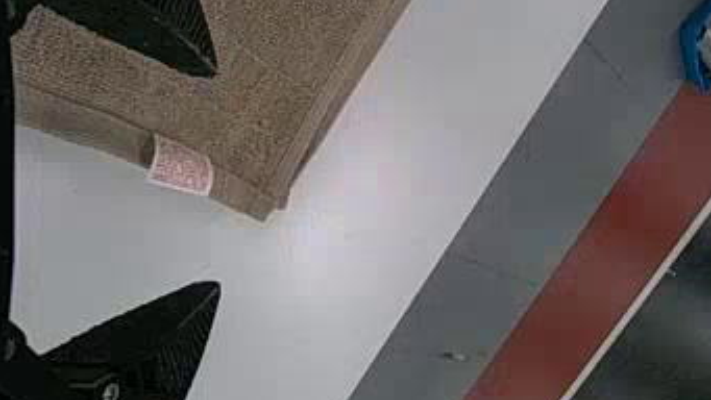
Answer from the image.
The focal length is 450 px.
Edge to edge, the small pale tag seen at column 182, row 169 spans 25 mm.
